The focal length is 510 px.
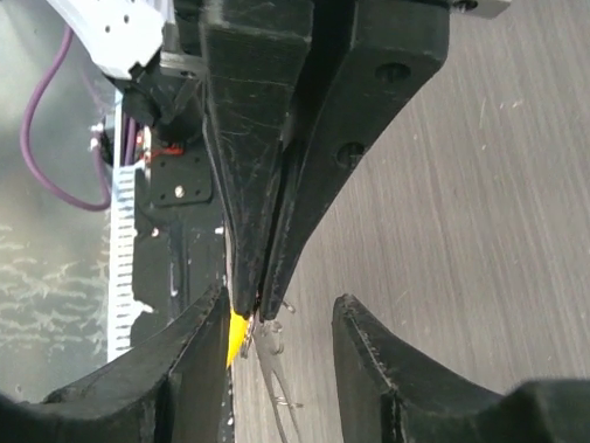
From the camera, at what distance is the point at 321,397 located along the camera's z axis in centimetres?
48.0

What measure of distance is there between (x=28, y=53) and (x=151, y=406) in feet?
2.344

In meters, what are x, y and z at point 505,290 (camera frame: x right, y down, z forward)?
(0.208, 0.068, 0.497)

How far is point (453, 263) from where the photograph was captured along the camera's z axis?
1.674ft

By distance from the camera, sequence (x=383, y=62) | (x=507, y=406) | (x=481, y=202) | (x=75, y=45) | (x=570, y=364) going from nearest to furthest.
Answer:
(x=507, y=406) < (x=383, y=62) < (x=570, y=364) < (x=481, y=202) < (x=75, y=45)

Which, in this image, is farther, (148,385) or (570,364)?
(570,364)

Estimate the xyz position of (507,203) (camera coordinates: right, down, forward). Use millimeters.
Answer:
(221, -18, 526)

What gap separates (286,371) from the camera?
492 mm

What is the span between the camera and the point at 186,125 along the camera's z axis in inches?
21.63

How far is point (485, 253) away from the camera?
51.1cm

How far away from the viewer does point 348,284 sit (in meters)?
0.514

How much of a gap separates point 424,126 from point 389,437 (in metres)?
0.532

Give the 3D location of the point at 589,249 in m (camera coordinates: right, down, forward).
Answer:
(0.293, 0.028, 0.502)

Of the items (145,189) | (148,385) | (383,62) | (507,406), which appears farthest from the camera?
(145,189)

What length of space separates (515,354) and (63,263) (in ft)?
1.565

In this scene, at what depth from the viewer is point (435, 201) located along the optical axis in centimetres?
53.5

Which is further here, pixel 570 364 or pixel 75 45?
pixel 75 45

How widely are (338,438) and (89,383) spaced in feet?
1.421

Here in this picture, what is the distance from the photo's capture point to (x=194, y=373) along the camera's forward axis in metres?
0.095

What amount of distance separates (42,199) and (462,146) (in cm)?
47.7

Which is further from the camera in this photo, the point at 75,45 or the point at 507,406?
the point at 75,45

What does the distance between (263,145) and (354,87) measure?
30 mm

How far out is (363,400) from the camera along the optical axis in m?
0.087
